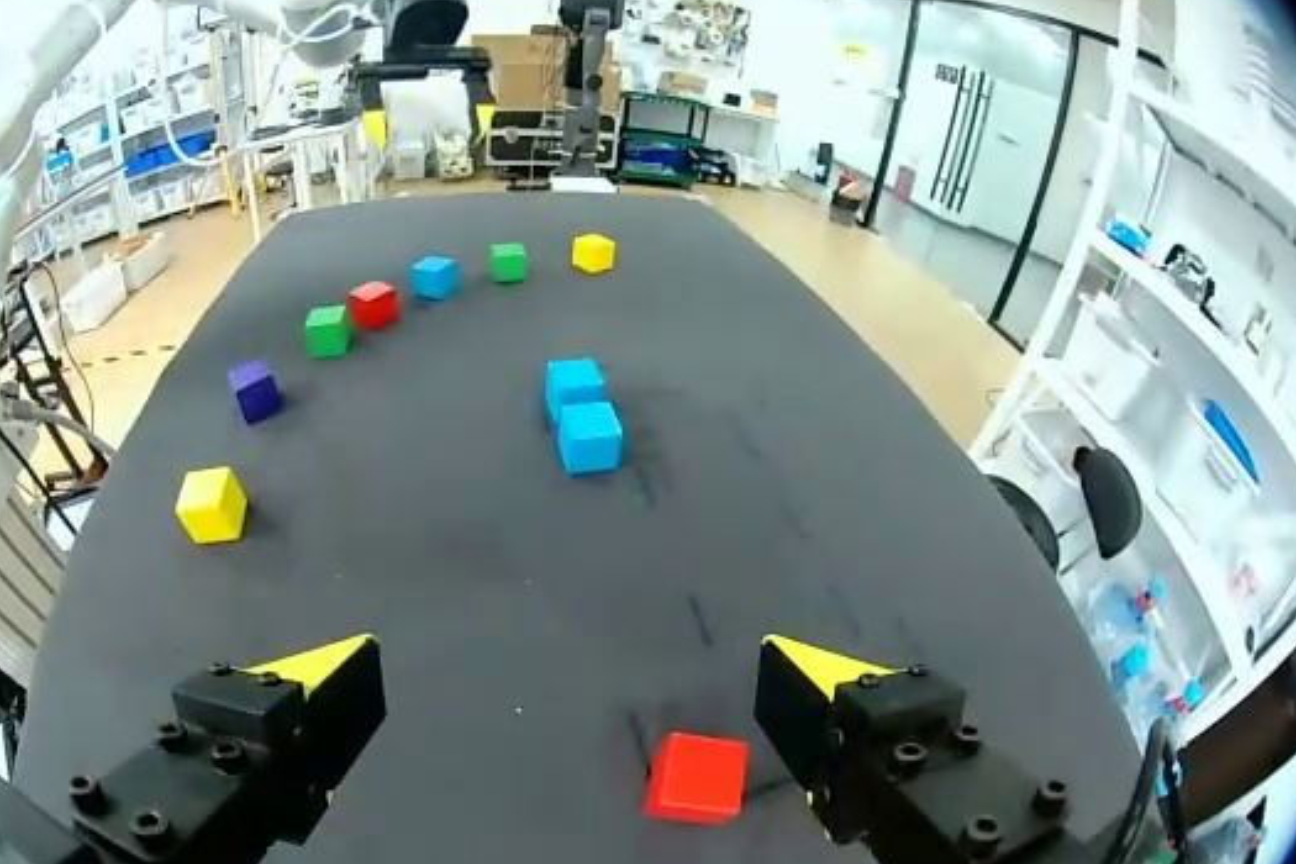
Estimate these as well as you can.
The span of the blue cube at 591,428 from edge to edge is 36 mm.
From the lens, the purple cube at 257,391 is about 301 mm away.
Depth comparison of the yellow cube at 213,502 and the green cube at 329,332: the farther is the green cube.
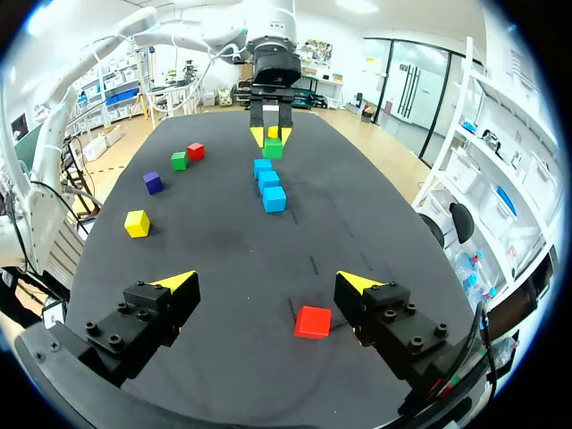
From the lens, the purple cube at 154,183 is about 303 mm away.
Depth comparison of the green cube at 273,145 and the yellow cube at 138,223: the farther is the green cube.
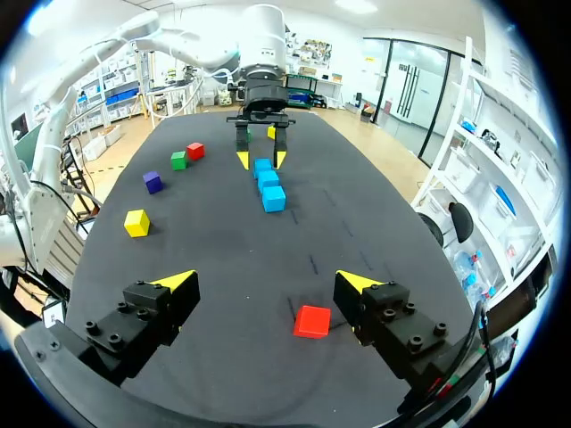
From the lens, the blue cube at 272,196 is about 291 mm away.
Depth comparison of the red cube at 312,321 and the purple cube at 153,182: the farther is the purple cube.
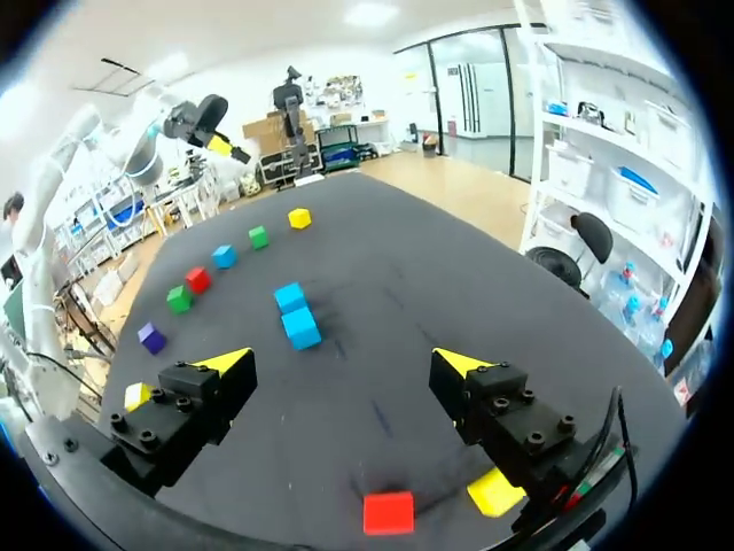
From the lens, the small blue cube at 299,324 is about 234 mm away.
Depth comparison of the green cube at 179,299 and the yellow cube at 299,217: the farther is the yellow cube.
